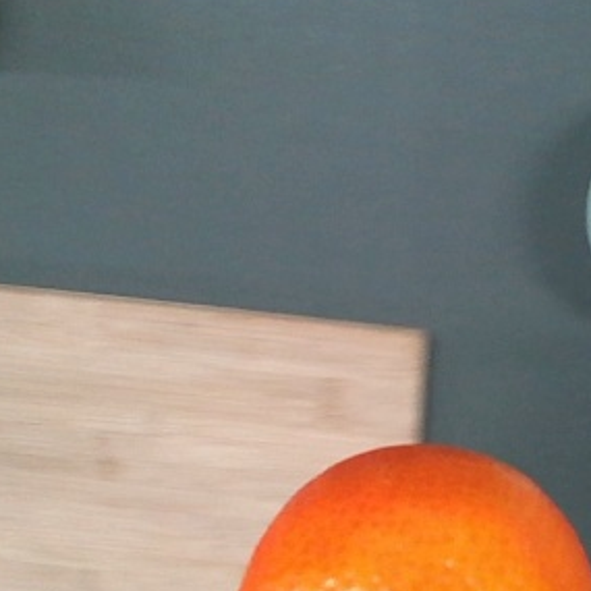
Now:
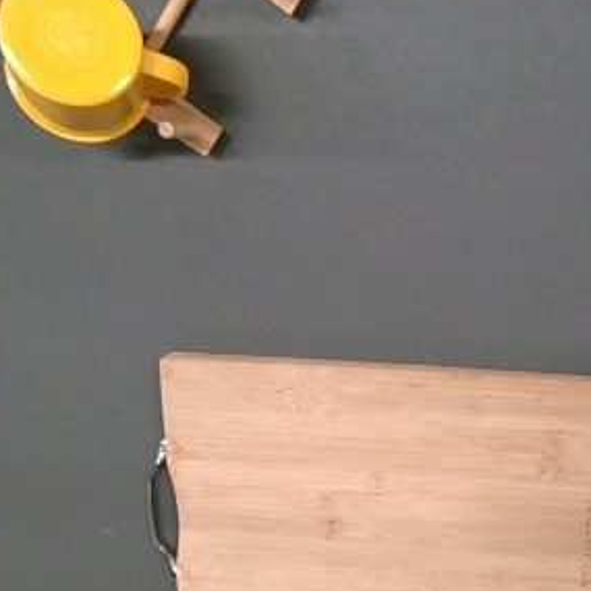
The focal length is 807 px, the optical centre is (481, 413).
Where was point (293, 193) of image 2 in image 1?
[52, 113]
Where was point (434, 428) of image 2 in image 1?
[207, 369]
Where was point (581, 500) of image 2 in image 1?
[361, 450]
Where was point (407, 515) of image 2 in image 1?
[184, 458]
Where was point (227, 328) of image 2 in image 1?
out of view
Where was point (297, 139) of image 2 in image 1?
[53, 54]
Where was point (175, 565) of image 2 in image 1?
out of view
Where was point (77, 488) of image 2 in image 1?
out of view
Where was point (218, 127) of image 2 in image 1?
out of view
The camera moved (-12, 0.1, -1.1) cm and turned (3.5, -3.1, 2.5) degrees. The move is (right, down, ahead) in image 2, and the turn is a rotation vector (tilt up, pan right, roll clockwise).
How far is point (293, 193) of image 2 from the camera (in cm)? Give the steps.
In image 1: (52, 113)
Lens distortion: small
With the camera's turn undone = (52, 113) rotated by (-3.5, 3.1, -2.5) degrees = (103, 192)
Parallax in x = 103 - 293 = -190 px
Pixels from centre = 103 - 481 = -378 px
Depth = (focal length * move right - pixels from centre * move ahead) / parallax = (807 * (-12) - (-378) * (-1.1)) / (-190) = (-9684 - 415.8) / (-190) = -10099.8 / (-190) = 53.2 cm
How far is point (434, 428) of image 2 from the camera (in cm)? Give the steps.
In image 1: (207, 369)
Lens distortion: small
With the camera's turn undone = (207, 369) rotated by (-3.5, 3.1, -2.5) degrees = (255, 429)
Parallax in x = 255 - 434 = -179 px
Pixels from centre = 255 - 481 = -226 px
Depth = (focal length * move right - pixels from centre * move ahead) / parallax = (807 * (-12) - (-226) * (-1.1)) / (-179) = (-9684 - 248.6) / (-179) = -9932.6 / (-179) = 55.5 cm
